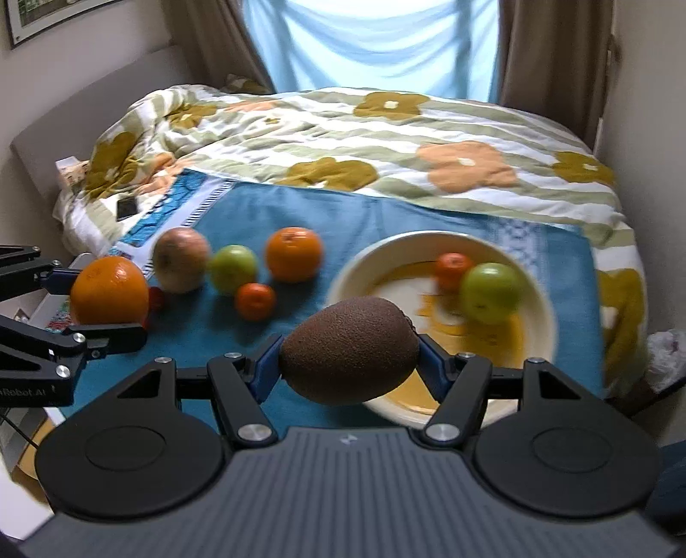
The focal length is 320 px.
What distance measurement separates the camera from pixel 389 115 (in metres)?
1.055

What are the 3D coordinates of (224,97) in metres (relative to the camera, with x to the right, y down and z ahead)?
(-0.594, -0.815, 1.323)

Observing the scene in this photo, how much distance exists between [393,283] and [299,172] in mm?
635

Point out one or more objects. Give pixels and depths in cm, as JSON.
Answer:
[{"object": "kiwi", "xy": [350, 350], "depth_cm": 11.7}, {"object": "bowl", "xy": [534, 315], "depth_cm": 25.8}, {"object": "green apple", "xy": [491, 292], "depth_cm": 24.8}, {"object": "small tangerine", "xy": [452, 266], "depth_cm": 28.9}]

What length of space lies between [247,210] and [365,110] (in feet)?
2.870

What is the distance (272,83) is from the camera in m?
1.598

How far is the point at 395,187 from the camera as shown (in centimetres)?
76.1

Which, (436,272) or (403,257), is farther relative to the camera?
(403,257)

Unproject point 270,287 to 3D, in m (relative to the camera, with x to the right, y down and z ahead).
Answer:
(-0.082, 0.023, 0.334)

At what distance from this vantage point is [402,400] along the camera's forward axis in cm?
23.5

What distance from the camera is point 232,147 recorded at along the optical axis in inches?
40.78

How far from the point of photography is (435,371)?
0.350 ft

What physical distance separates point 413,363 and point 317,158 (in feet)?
2.859

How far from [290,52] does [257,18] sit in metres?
0.300

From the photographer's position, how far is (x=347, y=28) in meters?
1.277

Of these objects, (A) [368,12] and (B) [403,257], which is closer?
(B) [403,257]

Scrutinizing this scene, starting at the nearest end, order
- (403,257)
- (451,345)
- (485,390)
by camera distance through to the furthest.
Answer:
(485,390), (451,345), (403,257)

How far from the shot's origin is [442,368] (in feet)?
0.336
